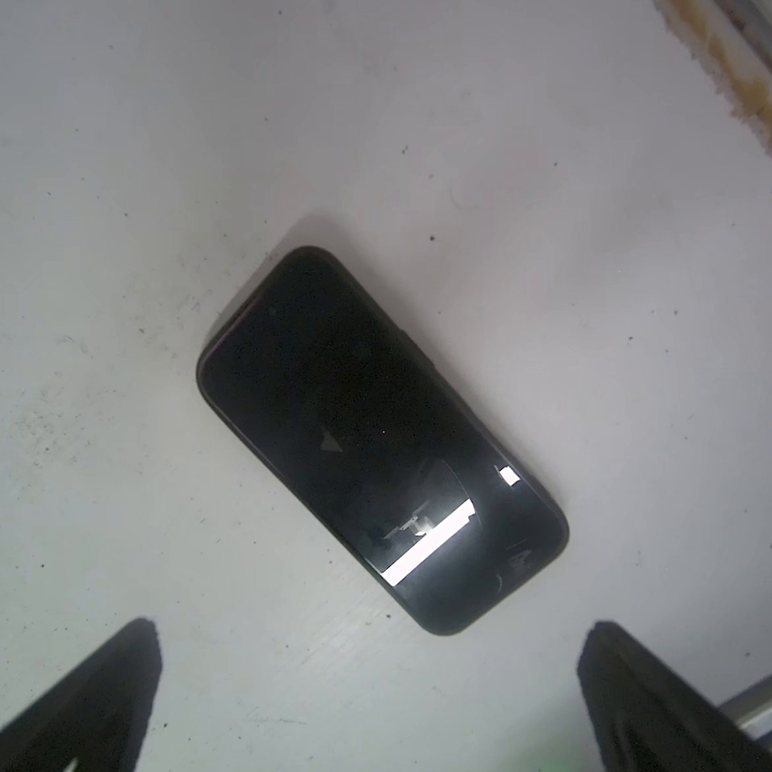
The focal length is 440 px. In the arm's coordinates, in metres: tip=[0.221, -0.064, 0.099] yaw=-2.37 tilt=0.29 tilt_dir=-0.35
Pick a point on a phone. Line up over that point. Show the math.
Phone: pixel (316, 379)
Going straight down, the gripper lands at: (389, 479)
Gap right in the picture ≈ -0.028 m
Gap up in the picture ≈ 0.037 m
Picture right, in the arm's axes = (cos(yaw), sin(yaw)) = (cos(-2.37), sin(-2.37)) = (-0.717, -0.697)
Picture up, in the arm's axes = (-sin(yaw), cos(yaw)) = (0.697, -0.717)
Move = gap right × picture right + gap up × picture up = -0.028 × (-0.717, -0.697) + 0.037 × (0.697, -0.717) = (0.046, -0.007) m
Goal = tip + move = (0.221, -0.064) + (0.046, -0.007) = (0.267, -0.071) m
Length of the move = √(0.046² + (-0.007)²) = 0.047 m
Already lined up (within 0.02 m)? 0.047 ≥ 0.02, so no
